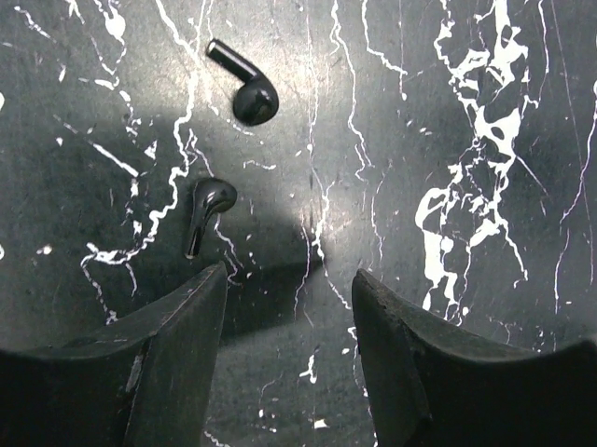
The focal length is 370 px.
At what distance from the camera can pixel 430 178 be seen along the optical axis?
0.560ft

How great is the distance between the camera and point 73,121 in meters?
0.123

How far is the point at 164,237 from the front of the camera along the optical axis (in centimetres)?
14.1

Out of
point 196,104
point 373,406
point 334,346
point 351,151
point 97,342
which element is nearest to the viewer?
point 97,342

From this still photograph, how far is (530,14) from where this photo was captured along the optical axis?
0.165 meters

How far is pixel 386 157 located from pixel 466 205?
0.053 m

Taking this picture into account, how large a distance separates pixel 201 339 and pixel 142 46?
99 mm

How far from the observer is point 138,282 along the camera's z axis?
143mm

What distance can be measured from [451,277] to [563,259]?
0.080 metres

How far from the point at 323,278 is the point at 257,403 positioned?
6.8 cm

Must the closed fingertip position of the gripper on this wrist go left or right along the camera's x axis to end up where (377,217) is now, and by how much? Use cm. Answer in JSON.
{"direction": "right", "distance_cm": 4.1}

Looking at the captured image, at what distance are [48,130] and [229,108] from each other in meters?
0.062

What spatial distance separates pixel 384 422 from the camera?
0.094 metres

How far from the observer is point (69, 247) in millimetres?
132

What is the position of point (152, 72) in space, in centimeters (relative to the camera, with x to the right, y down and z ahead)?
(-4.8, -5.4, 12.6)

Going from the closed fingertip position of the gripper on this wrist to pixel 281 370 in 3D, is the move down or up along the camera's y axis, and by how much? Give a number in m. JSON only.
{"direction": "down", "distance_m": 0.049}

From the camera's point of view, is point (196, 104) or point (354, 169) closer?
point (196, 104)

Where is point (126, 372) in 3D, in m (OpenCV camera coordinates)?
(-0.028, 0.025, 0.061)

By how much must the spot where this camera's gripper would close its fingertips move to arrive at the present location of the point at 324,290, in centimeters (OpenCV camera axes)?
(1.7, 1.1, 1.9)

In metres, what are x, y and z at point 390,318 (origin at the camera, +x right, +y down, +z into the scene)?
(0.024, 0.023, 0.089)

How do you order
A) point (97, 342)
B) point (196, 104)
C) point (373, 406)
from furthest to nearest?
1. point (196, 104)
2. point (373, 406)
3. point (97, 342)

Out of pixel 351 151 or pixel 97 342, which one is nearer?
pixel 97 342

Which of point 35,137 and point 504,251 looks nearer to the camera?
point 35,137

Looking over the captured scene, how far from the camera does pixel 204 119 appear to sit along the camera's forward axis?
0.444ft

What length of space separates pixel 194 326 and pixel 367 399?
0.130 meters

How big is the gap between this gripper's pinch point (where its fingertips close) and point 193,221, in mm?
42

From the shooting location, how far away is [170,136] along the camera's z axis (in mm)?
133
